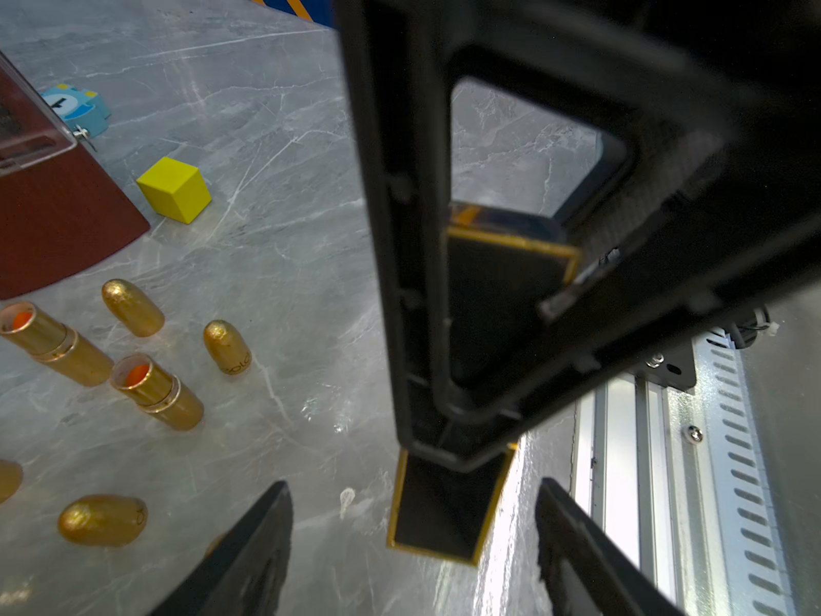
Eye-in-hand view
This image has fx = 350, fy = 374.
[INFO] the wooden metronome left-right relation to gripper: left
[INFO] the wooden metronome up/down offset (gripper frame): 39 millimetres up
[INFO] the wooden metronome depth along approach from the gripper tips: 140 millimetres
